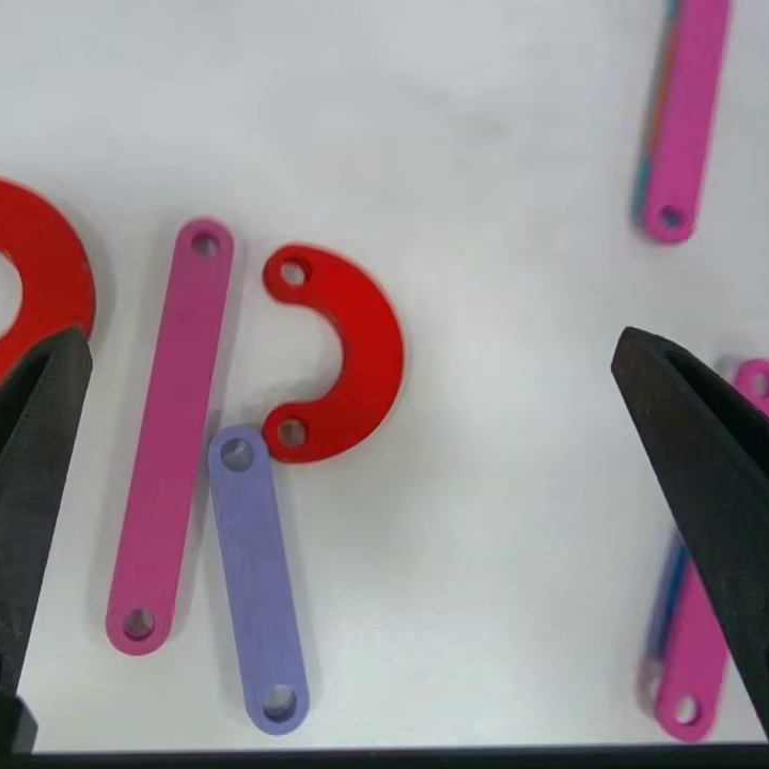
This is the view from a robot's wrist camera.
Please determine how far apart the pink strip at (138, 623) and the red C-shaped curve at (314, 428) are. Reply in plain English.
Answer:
Measured point to point, the pink strip at (138, 623) and the red C-shaped curve at (314, 428) are 75 millimetres apart.
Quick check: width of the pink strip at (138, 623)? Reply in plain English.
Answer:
The breadth of the pink strip at (138, 623) is about 19 millimetres.
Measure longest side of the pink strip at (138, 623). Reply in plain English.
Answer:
The longest visible dimension of the pink strip at (138, 623) is 128 millimetres.
